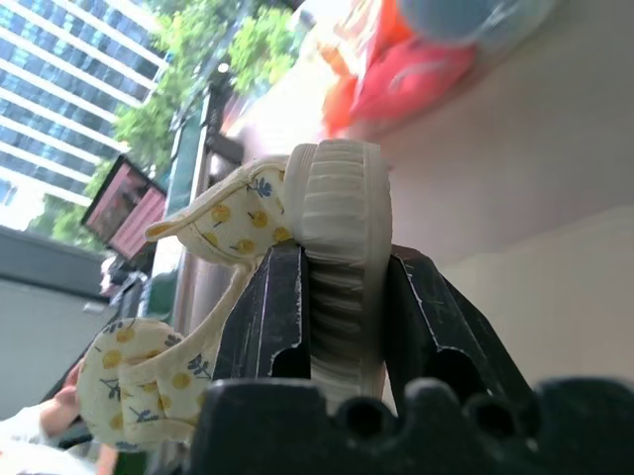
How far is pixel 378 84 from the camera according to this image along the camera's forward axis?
0.915 feet

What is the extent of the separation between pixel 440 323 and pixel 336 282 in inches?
0.93

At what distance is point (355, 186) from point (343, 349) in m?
0.035

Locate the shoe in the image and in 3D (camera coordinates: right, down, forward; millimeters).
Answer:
(333, 247), at (4, 2, 81)

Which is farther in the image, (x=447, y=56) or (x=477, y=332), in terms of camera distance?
(x=447, y=56)

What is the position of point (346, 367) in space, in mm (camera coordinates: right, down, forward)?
(7, 29, 86)

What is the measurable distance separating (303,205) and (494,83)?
0.758ft

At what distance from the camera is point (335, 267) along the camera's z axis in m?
0.081

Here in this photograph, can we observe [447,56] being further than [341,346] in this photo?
Yes

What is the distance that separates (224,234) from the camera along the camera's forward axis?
0.428 ft

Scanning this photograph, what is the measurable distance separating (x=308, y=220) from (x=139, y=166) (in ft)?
2.930

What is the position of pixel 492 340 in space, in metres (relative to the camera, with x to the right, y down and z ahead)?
(0.030, 0.018, 0.065)

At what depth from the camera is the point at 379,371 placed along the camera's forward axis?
0.281 feet

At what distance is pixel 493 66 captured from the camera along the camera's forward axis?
261 millimetres

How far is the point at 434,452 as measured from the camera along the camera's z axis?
0.163 ft

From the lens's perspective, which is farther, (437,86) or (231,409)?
(437,86)

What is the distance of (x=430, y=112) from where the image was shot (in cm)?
29.1

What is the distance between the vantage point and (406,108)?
0.959ft
